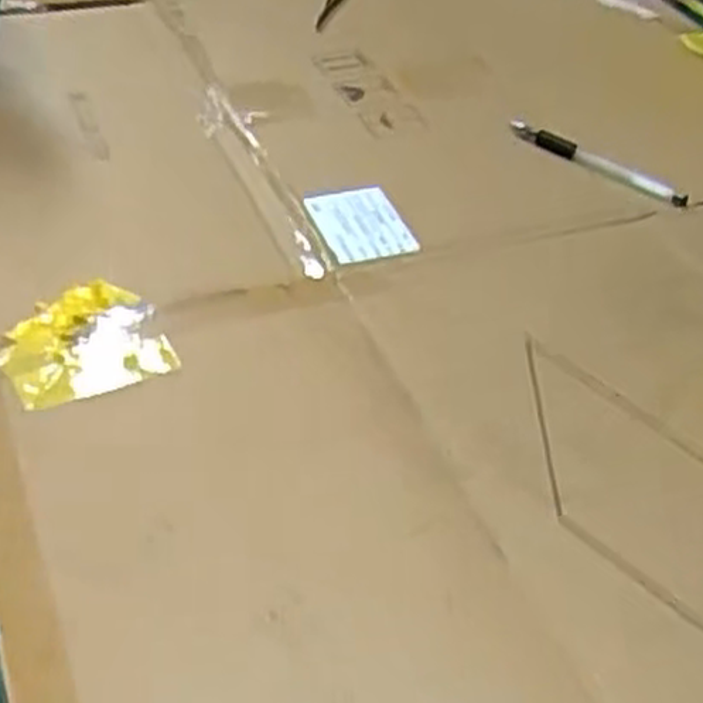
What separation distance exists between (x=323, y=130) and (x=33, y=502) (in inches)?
14.03

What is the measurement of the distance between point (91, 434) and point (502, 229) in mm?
280

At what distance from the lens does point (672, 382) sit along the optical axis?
52.7 cm

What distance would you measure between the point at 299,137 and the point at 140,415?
0.285 metres

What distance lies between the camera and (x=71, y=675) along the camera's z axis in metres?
0.396

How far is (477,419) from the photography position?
0.498 m

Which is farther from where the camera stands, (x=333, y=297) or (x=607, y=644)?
(x=333, y=297)

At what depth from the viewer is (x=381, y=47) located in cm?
80.3

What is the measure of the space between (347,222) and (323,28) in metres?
0.282

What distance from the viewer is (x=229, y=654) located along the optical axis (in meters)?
0.393

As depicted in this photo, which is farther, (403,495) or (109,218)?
(109,218)

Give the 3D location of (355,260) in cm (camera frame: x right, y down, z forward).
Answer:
(0.3, -5.2, 60.9)

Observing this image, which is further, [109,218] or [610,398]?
[109,218]

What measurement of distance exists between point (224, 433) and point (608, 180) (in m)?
0.349

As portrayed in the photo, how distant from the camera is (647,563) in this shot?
1.448 ft

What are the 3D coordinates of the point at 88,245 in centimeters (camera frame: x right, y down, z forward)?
(-16.3, -6.5, 67.7)

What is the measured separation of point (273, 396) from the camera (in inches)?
19.68

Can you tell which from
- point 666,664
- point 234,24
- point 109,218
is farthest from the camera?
point 234,24

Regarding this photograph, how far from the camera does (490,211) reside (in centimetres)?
65.1

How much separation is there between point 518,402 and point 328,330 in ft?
0.354

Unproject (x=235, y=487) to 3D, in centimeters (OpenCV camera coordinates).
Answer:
(-5.0, 5.9, 45.4)

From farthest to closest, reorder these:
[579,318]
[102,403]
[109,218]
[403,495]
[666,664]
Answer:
[109,218] > [579,318] > [102,403] > [403,495] > [666,664]

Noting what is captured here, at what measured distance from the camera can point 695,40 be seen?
849 millimetres
